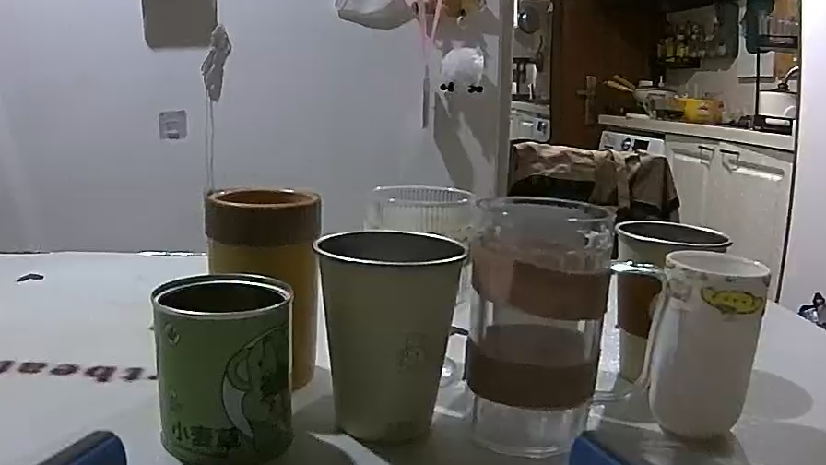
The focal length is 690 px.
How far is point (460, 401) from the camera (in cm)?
40.8
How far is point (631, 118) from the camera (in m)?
2.91
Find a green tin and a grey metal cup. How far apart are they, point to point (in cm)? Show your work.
Green tin: at (223, 332), depth ≈ 30.9 cm
Grey metal cup: at (386, 281), depth ≈ 32.4 cm
Offset in the image plane ≈ 7.9 cm
Depth offset = 32.4 − 30.9 = 1.5 cm
Distance = √(offset in the image plane² + depth offset²) = √(7.9² + 1.5²) = 8.0 cm
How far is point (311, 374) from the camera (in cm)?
43.6
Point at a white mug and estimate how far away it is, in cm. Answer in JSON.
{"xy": [709, 315], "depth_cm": 32.5}
